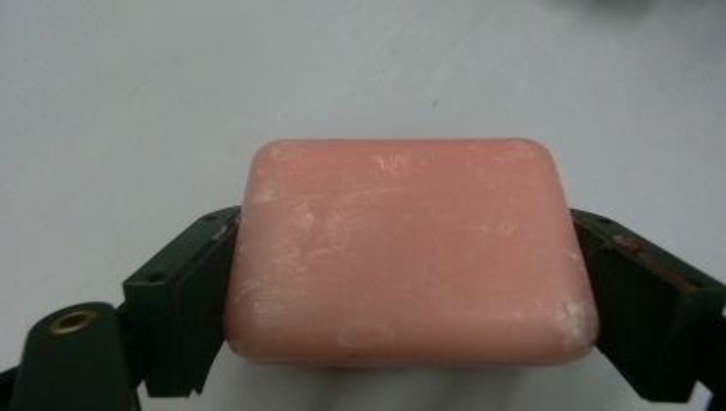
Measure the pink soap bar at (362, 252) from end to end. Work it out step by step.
True size: about 7.1 cm
Opposite edges: (235, 252), (579, 252)
Size in the image = 579 - 235 = 344 px
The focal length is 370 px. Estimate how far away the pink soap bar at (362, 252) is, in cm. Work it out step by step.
Depth = focal length * true size / size in the image = 370 * 7.1 / 344 = 7.6 cm
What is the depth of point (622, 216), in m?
0.12
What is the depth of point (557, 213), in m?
0.08
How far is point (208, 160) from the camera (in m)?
0.14
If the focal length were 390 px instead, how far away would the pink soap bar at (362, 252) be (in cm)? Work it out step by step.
Depth = focal length * true size / size in the image = 390 * 7.1 / 344 = 8.0 cm
